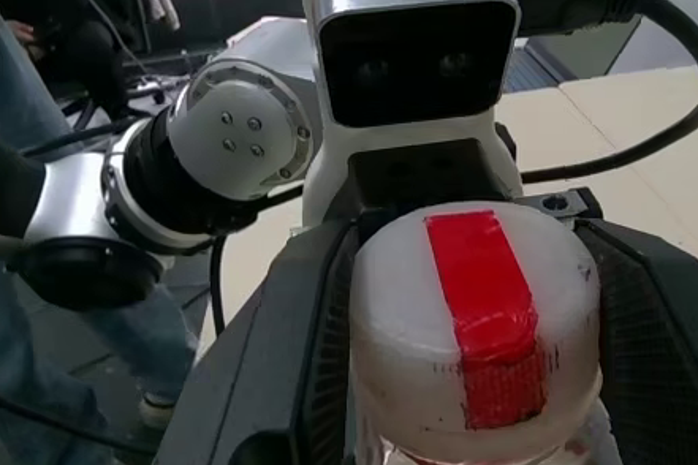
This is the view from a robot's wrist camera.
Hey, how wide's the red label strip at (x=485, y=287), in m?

0.011 m

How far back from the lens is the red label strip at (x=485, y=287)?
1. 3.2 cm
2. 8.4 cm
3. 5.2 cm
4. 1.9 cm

2

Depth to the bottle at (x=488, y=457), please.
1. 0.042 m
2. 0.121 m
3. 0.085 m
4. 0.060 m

3

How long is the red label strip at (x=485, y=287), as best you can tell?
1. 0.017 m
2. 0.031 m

2

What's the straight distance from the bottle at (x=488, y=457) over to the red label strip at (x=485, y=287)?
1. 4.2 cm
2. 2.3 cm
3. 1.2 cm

2

